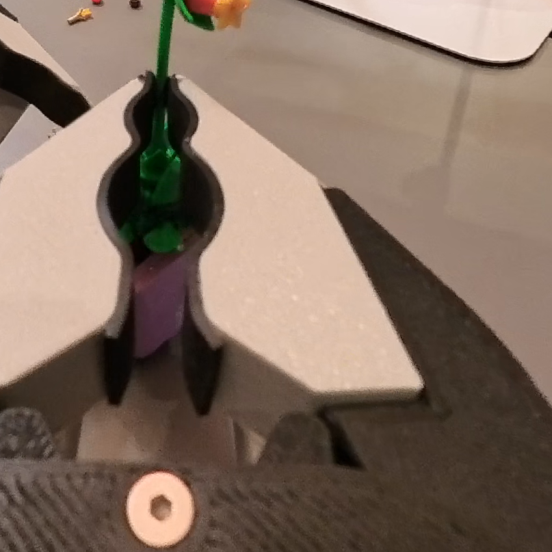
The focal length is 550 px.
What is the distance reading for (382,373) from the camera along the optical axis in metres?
0.075

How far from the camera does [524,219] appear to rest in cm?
26.0

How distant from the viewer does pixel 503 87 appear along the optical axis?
311mm

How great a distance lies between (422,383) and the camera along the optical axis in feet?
0.246

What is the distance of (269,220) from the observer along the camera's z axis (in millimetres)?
90

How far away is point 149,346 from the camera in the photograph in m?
0.193

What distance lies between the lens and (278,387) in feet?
0.240

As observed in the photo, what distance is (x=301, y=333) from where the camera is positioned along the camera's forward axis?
3.01 inches
